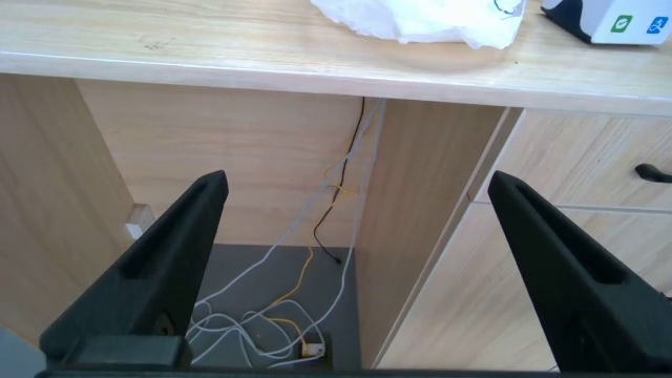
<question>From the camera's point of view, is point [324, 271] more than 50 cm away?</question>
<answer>yes</answer>
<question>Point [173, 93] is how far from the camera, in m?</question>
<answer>approx. 0.841 m</answer>
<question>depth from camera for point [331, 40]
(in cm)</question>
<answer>approx. 33.4 cm</answer>
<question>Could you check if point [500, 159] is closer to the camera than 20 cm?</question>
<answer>no</answer>
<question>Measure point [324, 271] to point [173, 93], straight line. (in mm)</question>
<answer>approx. 725 mm</answer>
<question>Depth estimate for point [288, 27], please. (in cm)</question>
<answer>approx. 35.1 cm</answer>
